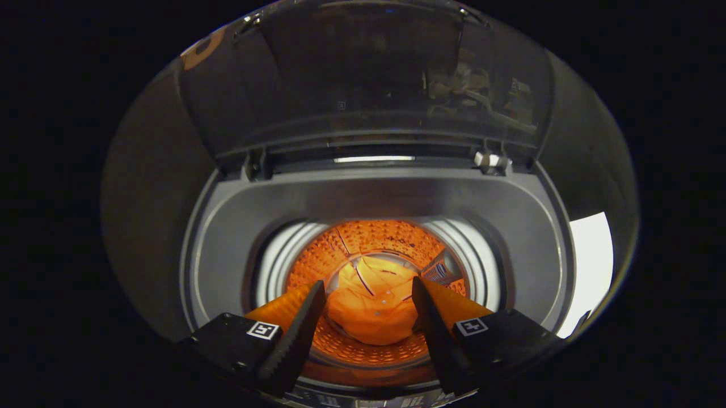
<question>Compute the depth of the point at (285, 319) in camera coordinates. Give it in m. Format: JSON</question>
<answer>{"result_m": 0.080}</answer>
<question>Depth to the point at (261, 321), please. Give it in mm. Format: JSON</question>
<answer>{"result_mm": 71}</answer>
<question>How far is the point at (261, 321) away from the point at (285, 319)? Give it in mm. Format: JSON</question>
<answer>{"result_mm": 16}</answer>
